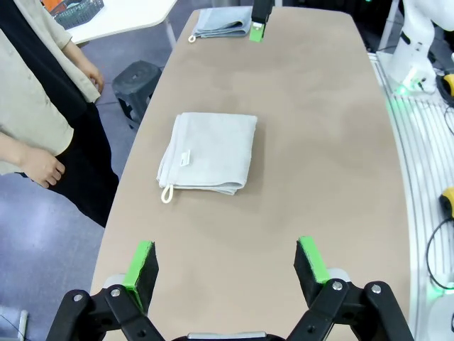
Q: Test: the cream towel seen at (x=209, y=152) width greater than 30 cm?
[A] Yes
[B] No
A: [B] No
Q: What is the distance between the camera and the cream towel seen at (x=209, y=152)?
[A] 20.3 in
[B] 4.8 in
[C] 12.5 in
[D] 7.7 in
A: [A] 20.3 in
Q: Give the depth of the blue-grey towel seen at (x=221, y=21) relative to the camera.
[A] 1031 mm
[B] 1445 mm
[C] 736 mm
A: [C] 736 mm
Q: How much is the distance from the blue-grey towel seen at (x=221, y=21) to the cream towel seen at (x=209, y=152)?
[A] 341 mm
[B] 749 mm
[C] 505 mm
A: [C] 505 mm
